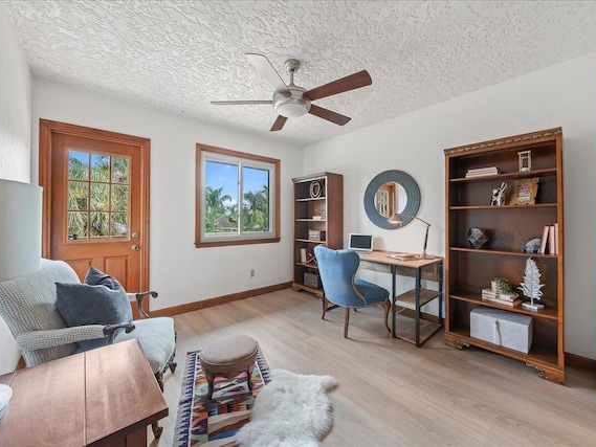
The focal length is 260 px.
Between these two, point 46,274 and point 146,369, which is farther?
point 46,274

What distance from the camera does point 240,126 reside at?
11.9ft

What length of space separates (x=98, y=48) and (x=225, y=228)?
2352mm

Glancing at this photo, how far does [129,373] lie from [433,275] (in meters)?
2.78

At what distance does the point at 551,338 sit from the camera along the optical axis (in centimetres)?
216

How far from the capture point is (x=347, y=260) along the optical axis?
248cm

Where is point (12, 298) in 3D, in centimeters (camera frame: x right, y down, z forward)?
(-140, 37, 131)

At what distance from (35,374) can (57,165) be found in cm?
237

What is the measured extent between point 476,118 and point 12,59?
12.4 feet

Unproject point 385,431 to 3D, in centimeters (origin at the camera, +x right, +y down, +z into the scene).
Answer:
(51, 119, 149)

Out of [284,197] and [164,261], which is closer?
[164,261]

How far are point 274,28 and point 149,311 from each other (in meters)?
3.12

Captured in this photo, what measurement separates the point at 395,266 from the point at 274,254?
214cm

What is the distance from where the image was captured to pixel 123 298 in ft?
5.65

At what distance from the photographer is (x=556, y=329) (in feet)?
7.02

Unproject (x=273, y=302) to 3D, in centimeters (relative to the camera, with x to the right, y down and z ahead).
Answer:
(-34, 112, 374)

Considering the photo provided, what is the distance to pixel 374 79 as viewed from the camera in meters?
2.39

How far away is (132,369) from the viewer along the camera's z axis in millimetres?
1065

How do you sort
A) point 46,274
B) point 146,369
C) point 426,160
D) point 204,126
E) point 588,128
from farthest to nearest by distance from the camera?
point 204,126 > point 426,160 > point 588,128 > point 46,274 > point 146,369

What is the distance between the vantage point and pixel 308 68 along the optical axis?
223 centimetres

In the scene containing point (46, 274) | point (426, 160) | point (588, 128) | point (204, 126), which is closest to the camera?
point (46, 274)

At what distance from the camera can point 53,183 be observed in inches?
102

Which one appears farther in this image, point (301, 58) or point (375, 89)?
point (375, 89)
